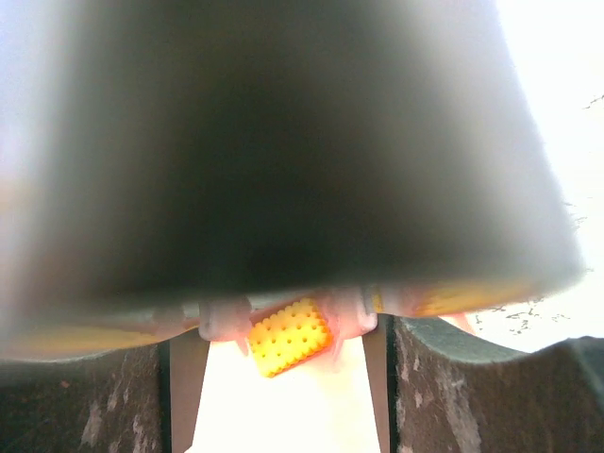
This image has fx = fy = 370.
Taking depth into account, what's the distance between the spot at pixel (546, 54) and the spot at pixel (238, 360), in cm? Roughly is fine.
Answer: Close to 38 cm.
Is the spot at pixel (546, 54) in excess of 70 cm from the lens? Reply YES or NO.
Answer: NO
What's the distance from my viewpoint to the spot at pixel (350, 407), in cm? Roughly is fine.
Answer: 20 cm, roughly.
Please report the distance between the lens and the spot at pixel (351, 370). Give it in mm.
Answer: The depth is 215 mm.
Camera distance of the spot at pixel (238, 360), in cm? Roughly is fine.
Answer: 23 cm.
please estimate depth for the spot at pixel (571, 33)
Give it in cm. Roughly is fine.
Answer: It's roughly 35 cm from the lens.
